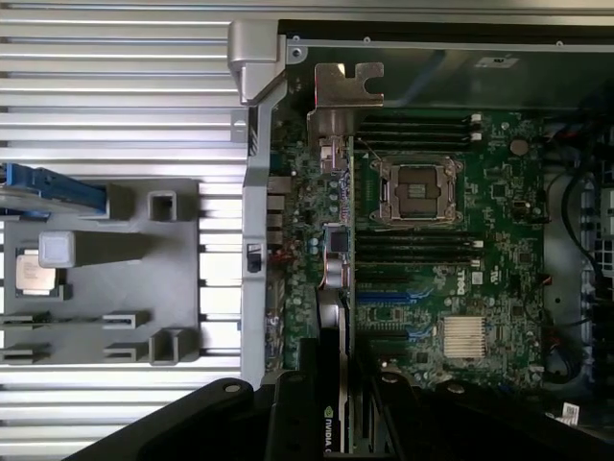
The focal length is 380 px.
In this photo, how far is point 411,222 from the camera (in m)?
0.41

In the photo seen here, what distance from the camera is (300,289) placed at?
0.41 metres

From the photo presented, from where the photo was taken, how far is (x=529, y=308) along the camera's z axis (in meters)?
0.41

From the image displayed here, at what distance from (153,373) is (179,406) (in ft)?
1.25

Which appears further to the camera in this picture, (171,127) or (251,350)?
(171,127)

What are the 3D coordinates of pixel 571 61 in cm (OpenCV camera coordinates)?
(20.4, -13.3, 29.0)

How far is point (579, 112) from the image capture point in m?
0.41

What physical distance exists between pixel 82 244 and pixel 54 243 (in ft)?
0.07

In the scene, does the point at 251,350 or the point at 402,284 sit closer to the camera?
the point at 251,350

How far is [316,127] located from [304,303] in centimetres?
27.6

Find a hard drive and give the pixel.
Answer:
(53, 197)

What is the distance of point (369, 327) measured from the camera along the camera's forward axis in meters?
0.41

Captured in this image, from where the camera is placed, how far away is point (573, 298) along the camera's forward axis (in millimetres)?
426

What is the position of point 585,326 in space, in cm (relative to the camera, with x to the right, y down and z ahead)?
(31.3, 10.3, 42.2)

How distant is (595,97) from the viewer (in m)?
0.37

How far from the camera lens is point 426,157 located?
1.349 feet

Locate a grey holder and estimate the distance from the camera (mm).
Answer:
(125, 279), 425 mm

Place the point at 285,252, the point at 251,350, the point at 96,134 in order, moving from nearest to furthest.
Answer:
the point at 251,350 → the point at 285,252 → the point at 96,134

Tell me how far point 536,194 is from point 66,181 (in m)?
0.47

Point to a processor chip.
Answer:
[34, 273]
